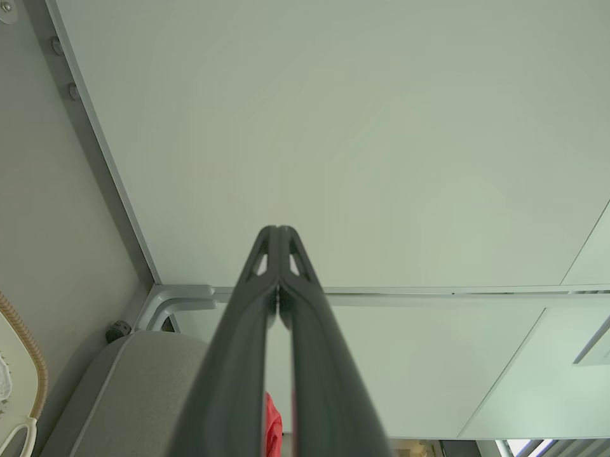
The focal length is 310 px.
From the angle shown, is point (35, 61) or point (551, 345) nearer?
point (35, 61)

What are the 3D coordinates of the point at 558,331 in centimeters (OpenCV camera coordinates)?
(74.6, 30.3, 94.8)

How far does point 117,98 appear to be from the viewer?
2.027ft

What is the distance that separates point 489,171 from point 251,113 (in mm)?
529

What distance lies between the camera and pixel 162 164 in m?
0.698

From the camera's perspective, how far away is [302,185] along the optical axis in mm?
742

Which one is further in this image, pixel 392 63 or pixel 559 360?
pixel 559 360

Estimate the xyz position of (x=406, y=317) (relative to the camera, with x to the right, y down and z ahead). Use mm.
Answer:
(296, 258, 922)

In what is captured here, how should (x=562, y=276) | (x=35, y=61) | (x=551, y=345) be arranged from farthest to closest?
(x=551, y=345) > (x=562, y=276) > (x=35, y=61)

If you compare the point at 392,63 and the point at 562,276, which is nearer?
the point at 392,63

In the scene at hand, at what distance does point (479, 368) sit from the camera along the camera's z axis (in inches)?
41.46

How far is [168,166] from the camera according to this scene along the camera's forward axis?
2.304 feet

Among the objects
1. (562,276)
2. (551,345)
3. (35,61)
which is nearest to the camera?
(35,61)

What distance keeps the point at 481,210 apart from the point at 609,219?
0.303 meters

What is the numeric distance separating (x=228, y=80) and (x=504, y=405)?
55.45 inches

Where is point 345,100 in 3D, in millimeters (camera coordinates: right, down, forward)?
(80, -258, 641)

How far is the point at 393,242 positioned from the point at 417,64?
0.403 m

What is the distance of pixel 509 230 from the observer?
793 millimetres

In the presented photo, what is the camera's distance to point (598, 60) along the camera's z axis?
1.973ft

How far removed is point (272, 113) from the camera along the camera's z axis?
0.657 meters

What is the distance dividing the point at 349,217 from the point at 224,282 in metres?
0.404

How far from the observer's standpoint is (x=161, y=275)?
867mm

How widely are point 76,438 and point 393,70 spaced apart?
97.6cm
